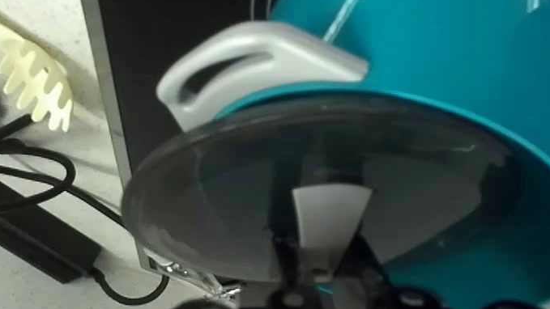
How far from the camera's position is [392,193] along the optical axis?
0.156 metres

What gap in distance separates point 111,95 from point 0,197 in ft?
0.603

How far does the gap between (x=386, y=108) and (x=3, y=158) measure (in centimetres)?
35.6

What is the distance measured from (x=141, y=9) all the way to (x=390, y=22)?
0.463 ft

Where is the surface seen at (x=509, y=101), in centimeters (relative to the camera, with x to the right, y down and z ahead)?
(4.9, -1.1, 13.4)

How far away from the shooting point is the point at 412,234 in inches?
7.00

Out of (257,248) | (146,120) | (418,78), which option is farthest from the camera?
(146,120)

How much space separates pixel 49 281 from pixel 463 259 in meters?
0.442

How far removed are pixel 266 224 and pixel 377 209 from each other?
0.098ft

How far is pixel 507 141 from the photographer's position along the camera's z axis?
13.8 cm

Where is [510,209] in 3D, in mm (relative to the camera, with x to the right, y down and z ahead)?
(64, 15, 170)

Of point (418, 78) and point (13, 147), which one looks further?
point (13, 147)

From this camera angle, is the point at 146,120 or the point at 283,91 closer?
the point at 283,91

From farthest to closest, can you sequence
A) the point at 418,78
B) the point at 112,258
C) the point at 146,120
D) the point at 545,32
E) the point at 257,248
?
the point at 112,258, the point at 146,120, the point at 257,248, the point at 545,32, the point at 418,78

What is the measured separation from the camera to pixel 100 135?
1.162ft

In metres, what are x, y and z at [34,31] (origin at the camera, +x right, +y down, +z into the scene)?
(-0.124, -0.064, 0.299)

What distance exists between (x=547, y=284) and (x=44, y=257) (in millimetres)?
414

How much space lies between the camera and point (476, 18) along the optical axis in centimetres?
14.7

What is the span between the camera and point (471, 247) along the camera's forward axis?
0.187 metres

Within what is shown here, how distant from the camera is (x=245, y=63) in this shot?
0.473 feet

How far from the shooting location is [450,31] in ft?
0.470

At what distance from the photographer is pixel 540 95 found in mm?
140
